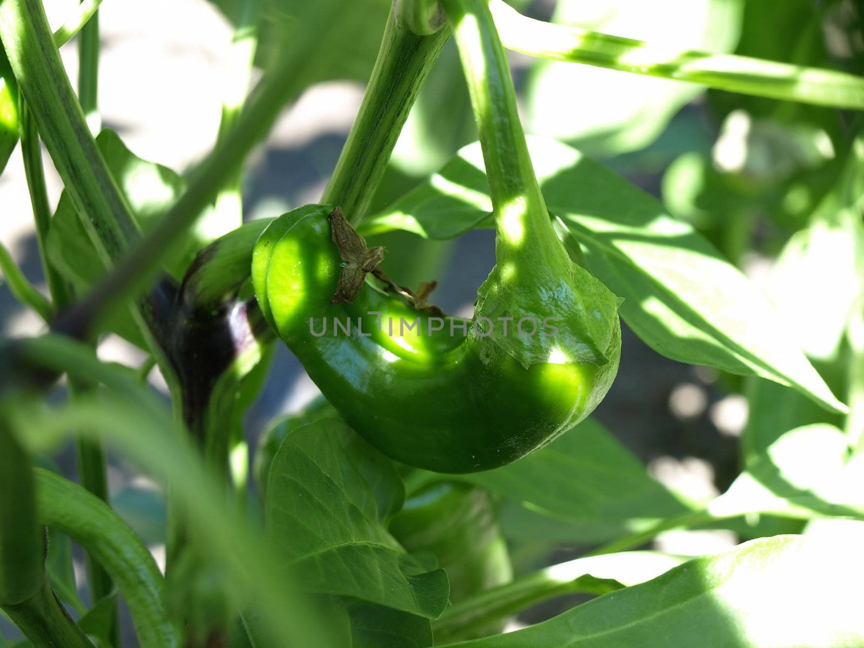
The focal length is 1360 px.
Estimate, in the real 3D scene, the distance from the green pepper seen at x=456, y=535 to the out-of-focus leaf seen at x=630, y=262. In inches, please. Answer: ~4.2 in
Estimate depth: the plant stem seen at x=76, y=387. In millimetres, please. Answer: ~338 mm
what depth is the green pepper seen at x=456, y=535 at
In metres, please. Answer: ~0.392 m
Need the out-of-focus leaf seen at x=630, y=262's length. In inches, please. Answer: ~4.4 in
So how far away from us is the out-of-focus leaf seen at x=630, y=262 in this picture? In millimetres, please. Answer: ~328 mm
